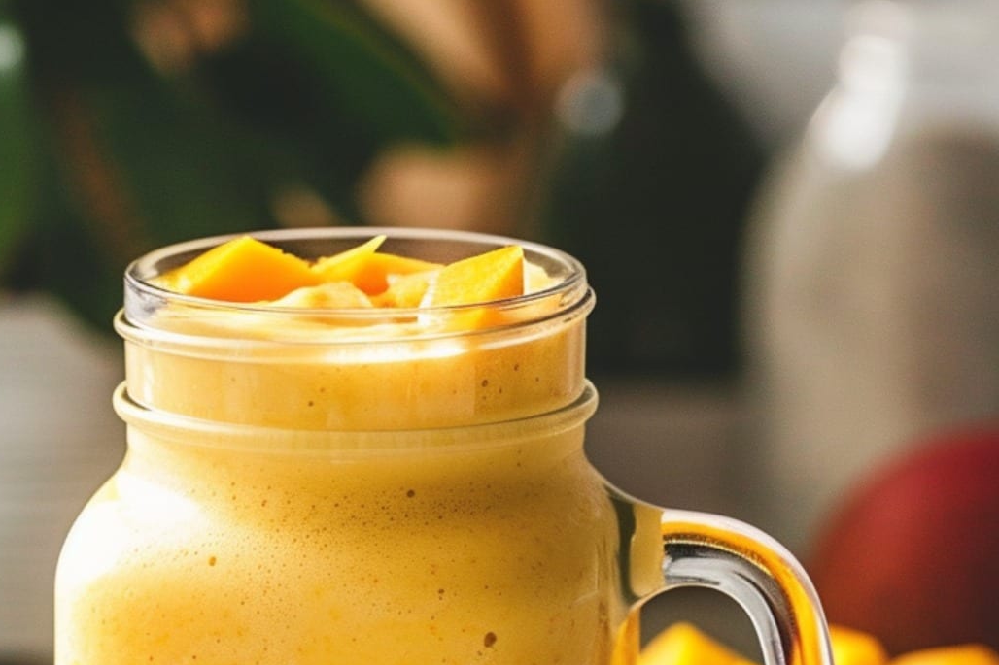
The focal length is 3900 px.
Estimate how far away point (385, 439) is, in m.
0.538
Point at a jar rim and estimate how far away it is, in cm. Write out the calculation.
Pixel: (341, 320)
Edges: (125, 304), (587, 287)
Apparent size = sqrt((587 - 125)**2 + (304 - 287)**2) = 462 px
Actual size ~ 6.5 cm
Distance = focal length * actual size / apparent size = 3900 * 6.5 / 462 = 54.9 cm
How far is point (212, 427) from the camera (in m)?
0.545
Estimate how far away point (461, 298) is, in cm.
54.9
